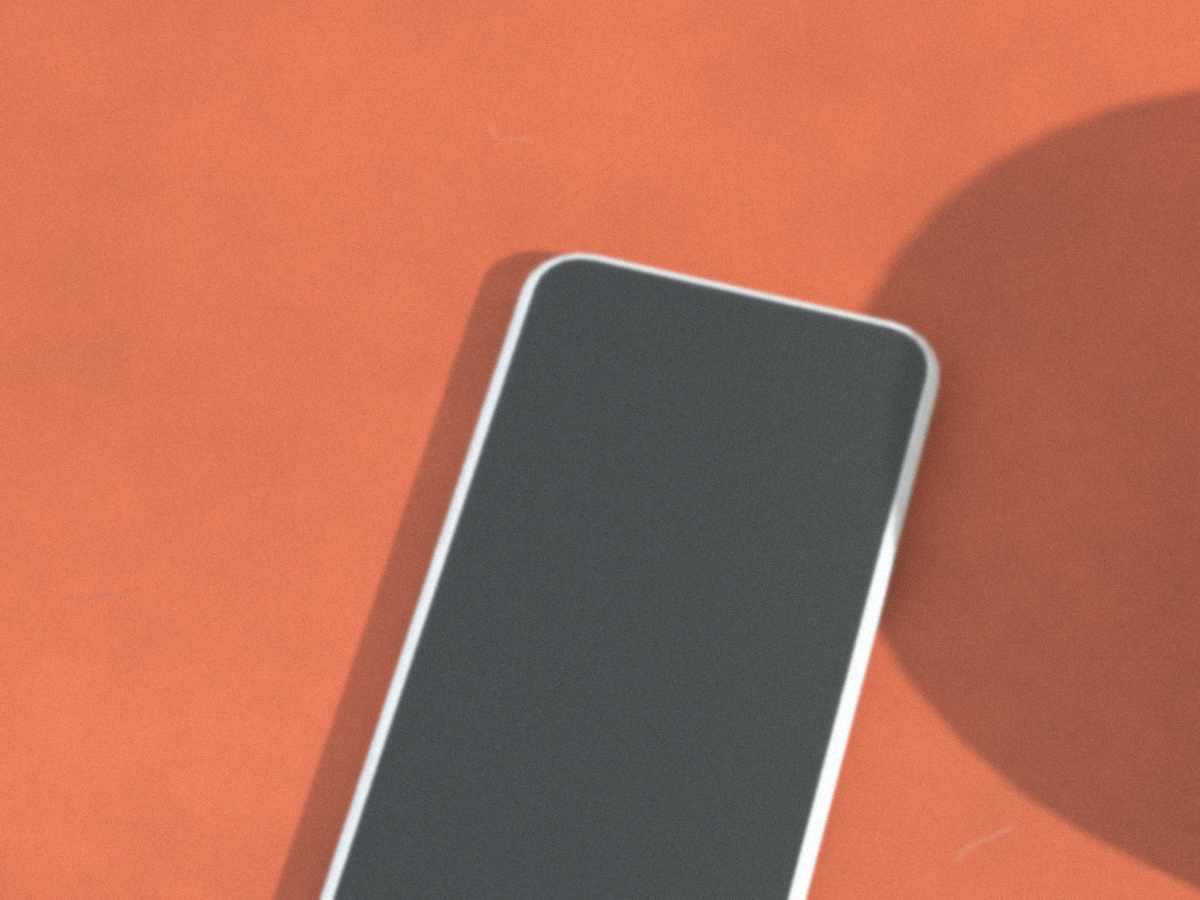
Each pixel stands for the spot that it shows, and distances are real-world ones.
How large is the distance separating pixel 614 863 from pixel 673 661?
38 millimetres

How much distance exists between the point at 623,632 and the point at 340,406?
6.9 cm

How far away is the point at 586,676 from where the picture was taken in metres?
0.683

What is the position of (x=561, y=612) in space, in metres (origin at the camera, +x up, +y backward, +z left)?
(-0.027, -0.689, 0.006)

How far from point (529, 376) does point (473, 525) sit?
1.22 inches

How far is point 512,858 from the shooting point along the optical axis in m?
0.665

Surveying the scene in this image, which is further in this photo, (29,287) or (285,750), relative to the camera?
(29,287)

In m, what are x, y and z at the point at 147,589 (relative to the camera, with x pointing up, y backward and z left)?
(-0.023, -0.699, 0.075)

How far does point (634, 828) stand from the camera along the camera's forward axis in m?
0.668

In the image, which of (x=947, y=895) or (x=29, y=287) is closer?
(x=947, y=895)

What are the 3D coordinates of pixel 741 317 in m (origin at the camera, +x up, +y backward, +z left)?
(0.023, -0.721, -0.024)

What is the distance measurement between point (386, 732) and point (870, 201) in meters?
0.139

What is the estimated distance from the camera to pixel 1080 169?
0.750 meters

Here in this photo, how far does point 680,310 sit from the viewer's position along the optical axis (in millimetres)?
722

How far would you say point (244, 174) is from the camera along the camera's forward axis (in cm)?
74.5

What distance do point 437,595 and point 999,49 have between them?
15.7 cm

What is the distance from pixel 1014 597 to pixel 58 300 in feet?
0.567

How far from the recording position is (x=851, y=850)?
676 millimetres

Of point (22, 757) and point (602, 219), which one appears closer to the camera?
point (22, 757)

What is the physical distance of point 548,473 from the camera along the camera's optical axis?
0.703 metres

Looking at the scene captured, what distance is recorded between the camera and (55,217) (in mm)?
739
